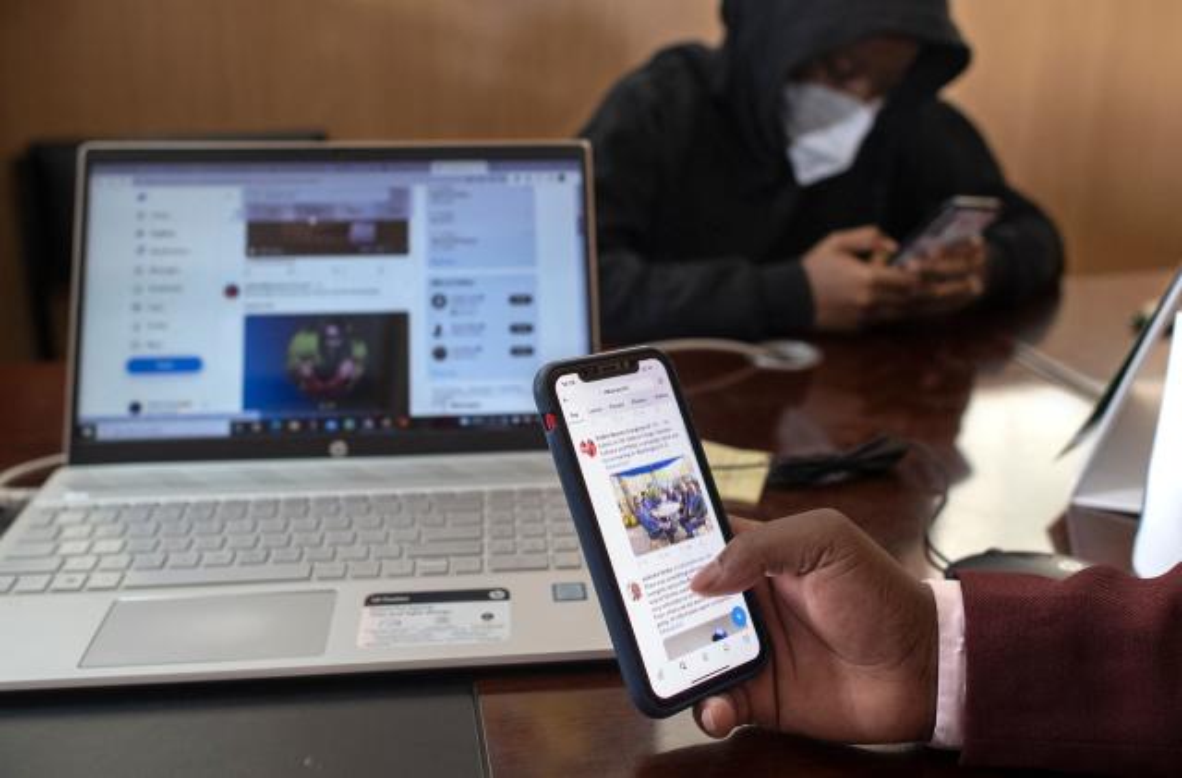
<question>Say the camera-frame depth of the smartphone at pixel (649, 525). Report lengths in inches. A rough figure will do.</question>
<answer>Estimated at 29 in.</answer>
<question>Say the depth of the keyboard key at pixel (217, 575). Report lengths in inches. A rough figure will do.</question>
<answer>Estimated at 33 in.</answer>
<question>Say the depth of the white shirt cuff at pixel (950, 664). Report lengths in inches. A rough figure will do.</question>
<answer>Estimated at 29 in.</answer>
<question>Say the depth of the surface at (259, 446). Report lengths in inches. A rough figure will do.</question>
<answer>Estimated at 38 in.</answer>
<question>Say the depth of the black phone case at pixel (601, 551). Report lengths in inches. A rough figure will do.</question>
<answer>Estimated at 28 in.</answer>
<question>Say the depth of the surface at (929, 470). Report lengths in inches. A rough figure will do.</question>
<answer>Estimated at 41 in.</answer>
